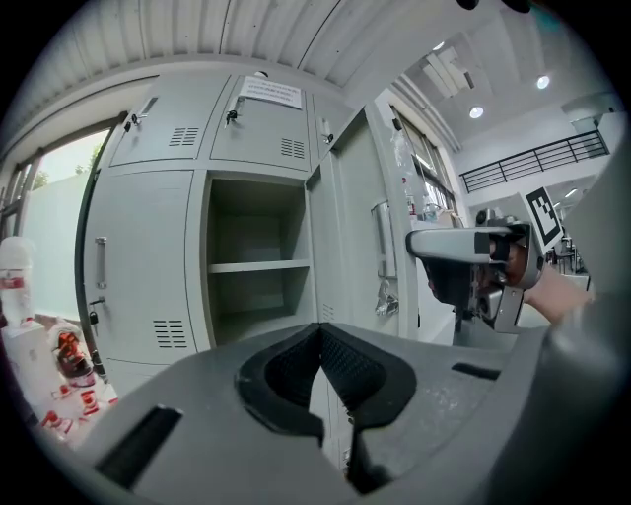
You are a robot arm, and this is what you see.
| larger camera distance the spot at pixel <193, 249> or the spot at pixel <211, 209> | spot at pixel <211, 209> |
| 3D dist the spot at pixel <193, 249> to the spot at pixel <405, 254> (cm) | 35.0 |
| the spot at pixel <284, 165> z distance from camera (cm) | 35.3 |
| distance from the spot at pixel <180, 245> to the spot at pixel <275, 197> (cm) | 31.7 |
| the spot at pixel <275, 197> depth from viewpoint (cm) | 46.9 |
